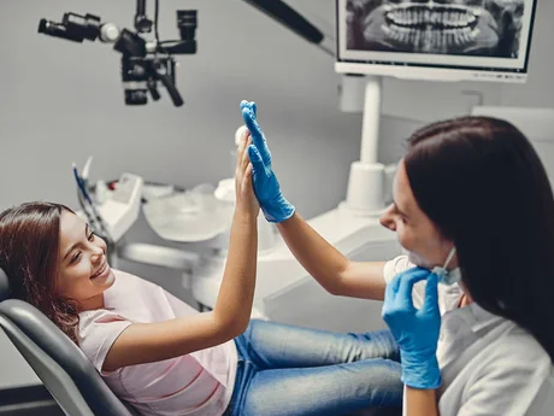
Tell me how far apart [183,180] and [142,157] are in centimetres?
16

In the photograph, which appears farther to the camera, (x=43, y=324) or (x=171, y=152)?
(x=171, y=152)

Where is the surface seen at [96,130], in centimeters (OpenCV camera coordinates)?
(-58, -25, 204)

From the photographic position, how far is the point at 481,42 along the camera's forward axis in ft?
5.15

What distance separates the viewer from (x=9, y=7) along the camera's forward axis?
1.88 meters

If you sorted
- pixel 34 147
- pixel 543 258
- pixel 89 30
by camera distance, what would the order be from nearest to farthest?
pixel 543 258 < pixel 89 30 < pixel 34 147

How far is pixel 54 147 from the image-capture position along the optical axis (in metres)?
2.00

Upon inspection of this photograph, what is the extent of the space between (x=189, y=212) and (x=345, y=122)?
0.84 metres

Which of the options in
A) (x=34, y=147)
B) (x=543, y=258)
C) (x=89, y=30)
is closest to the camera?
(x=543, y=258)

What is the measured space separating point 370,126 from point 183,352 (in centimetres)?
95

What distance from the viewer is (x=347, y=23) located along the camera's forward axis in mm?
1684

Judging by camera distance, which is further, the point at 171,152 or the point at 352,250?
the point at 171,152

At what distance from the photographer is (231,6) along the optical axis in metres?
2.11

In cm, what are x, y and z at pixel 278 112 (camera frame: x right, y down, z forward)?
(1, -34, 228)

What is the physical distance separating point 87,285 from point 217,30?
1.20 meters

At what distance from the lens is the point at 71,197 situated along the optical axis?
2051 millimetres

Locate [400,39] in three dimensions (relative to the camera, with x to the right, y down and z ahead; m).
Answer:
(0.31, -0.43, 1.65)

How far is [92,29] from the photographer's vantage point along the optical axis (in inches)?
64.5

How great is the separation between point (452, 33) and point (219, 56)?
0.83m

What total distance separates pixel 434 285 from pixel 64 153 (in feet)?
4.69

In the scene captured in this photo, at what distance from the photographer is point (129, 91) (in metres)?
1.68

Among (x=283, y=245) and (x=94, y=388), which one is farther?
(x=283, y=245)

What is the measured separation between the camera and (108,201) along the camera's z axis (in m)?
1.80
